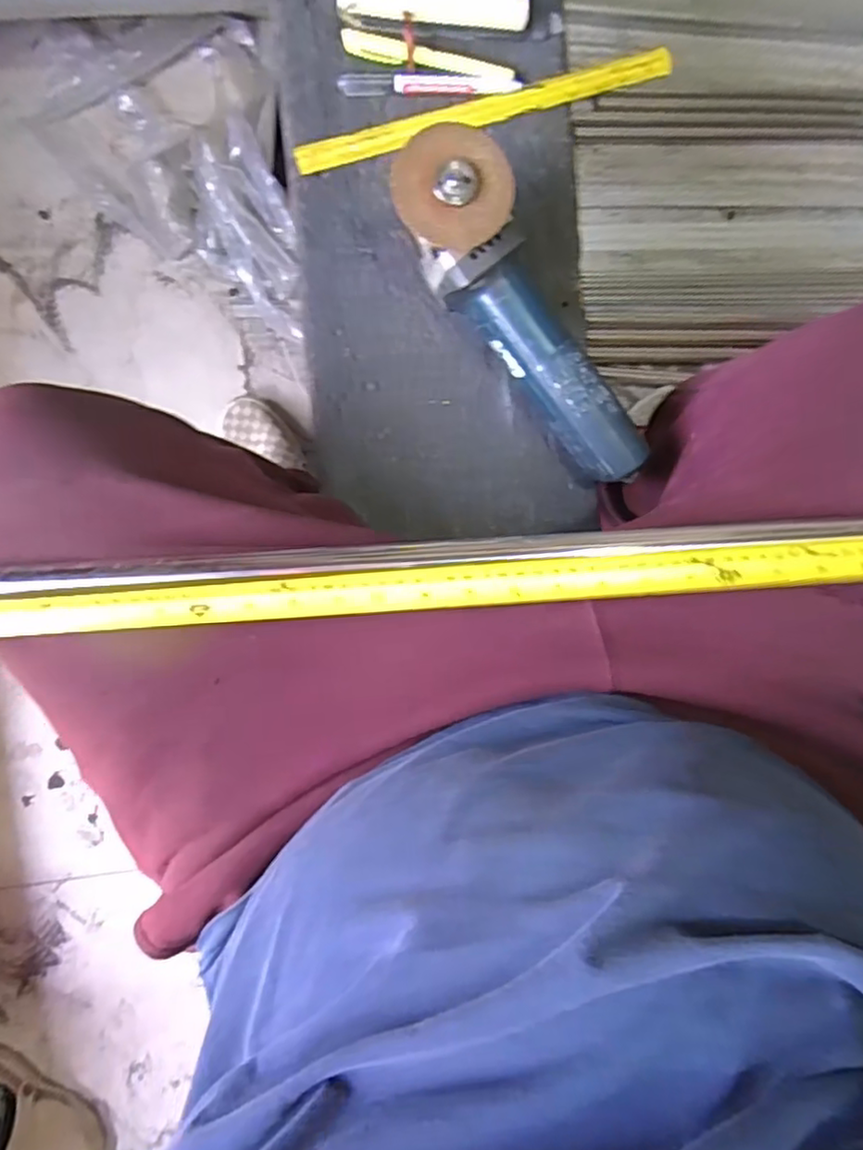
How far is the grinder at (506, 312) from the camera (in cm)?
51.3
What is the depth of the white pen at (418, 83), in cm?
52.6
